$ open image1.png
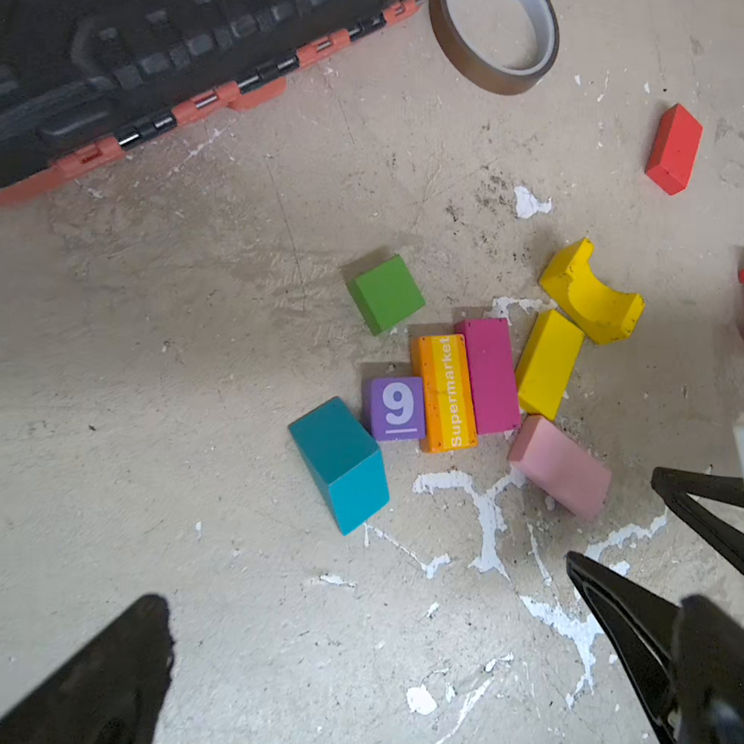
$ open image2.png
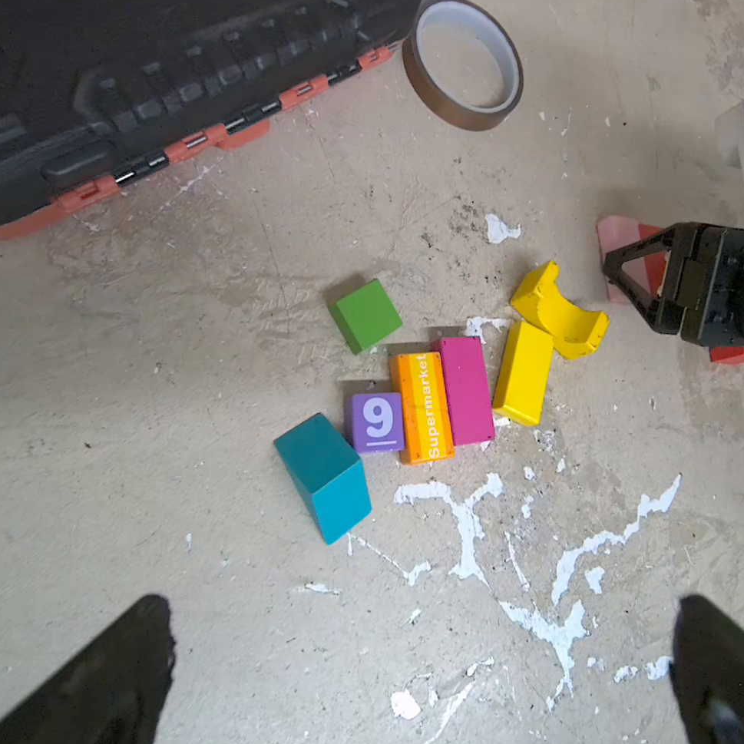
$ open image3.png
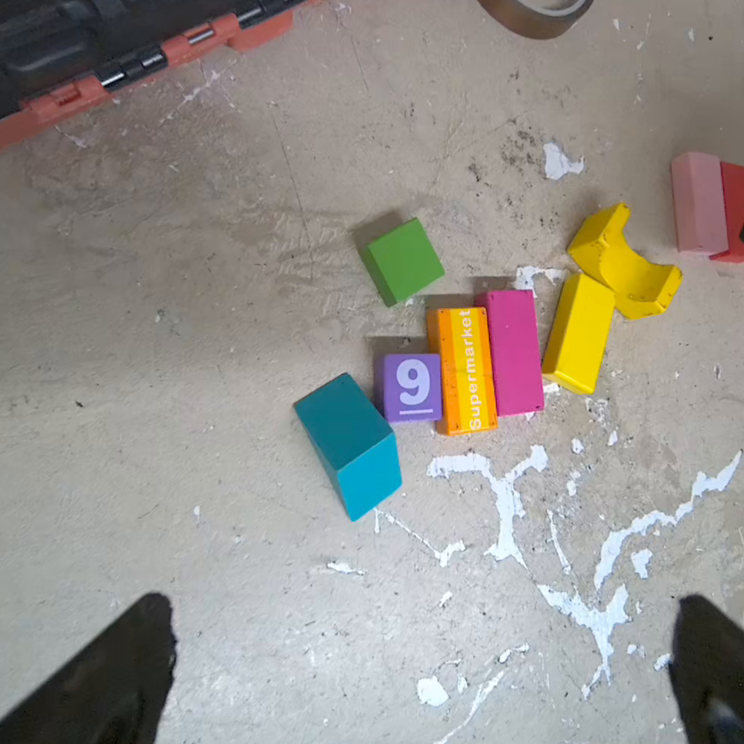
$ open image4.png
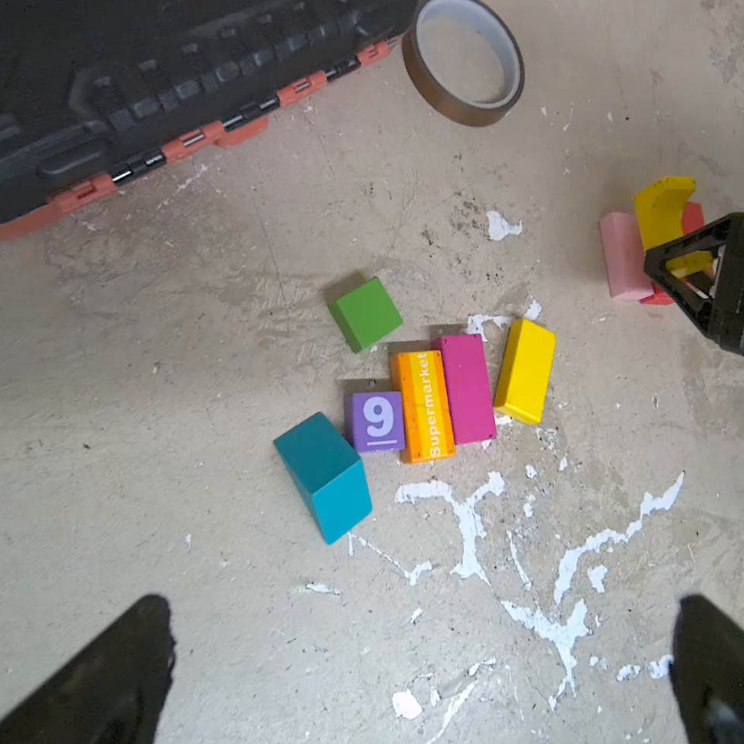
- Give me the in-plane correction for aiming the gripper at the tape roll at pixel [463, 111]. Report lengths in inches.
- 1.2 inches to the right, 2.2 inches up.
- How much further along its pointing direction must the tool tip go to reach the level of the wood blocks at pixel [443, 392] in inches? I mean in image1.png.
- 6.8 inches.
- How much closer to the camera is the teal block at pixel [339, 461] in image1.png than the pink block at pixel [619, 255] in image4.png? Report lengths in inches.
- 5.8 inches.
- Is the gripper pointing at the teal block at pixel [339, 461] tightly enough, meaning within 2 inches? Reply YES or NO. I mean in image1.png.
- NO.
